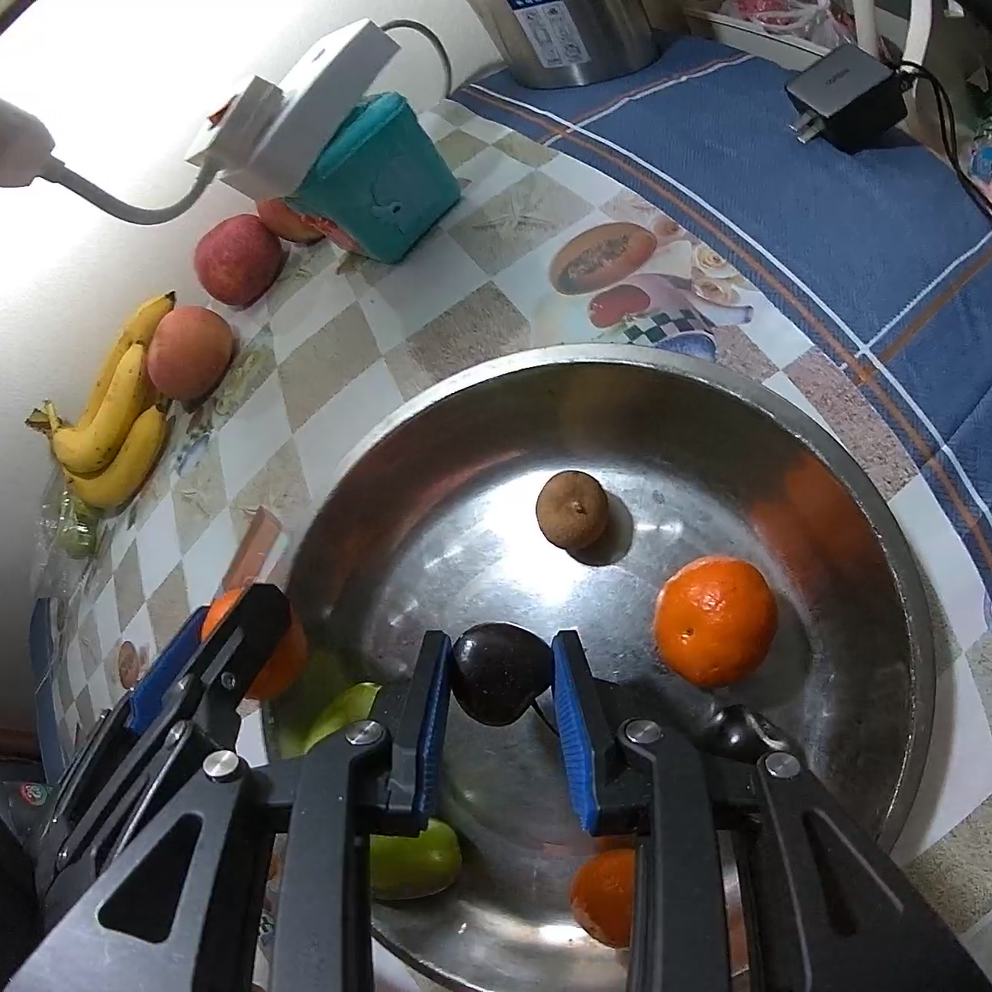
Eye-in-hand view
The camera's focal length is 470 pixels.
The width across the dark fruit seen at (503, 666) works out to 2.6 centimetres.
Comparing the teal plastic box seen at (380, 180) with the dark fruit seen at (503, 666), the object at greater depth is the teal plastic box.
